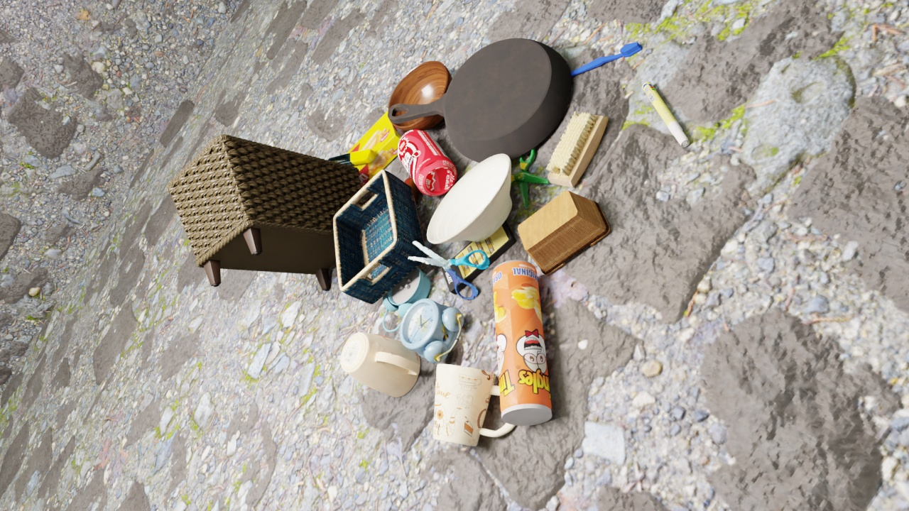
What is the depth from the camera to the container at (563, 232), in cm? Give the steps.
Edge pixels: (528, 254), (598, 204)
Real size parallel to the image plane ≈ 11.6 cm
Size in pixels = √((598 - 528)² + (254 - 204)²) = 86 px
Focal length ≈ 650 px
Depth = focal length · real size / size in pixels = 650 · 11.6 / 86 = 87.7 cm
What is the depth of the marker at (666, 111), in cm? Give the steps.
Edge pixels: (645, 83), (687, 146)
Real size parallel to the image plane ≈ 10.2 cm
Size in pixels = √((687 - 645)² + (146 - 83)²) = 76 px
Depth = focal length · real size / size in pixels = 650 · 10.2 / 76 = 87.2 cm
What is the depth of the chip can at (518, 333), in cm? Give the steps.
Edge pixels: (512, 260), (527, 425)
Real size parallel to the image plane ≈ 21.7 cm
Size in pixels = √((527 - 512)² + (425 - 260)²) = 166 px
Depth = focal length · real size / size in pixels = 650 · 21.7 / 166 = 85.0 cm
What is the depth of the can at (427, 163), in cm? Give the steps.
Edge pixels: (401, 136), (448, 191)
Real size parallel to the image plane ≈ 13.0 cm
Size in pixels = √((448 - 401)² + (191 - 136)²) = 72 px
Depth = focal length · real size / size in pixels = 650 · 13.0 / 72 = 117.4 cm
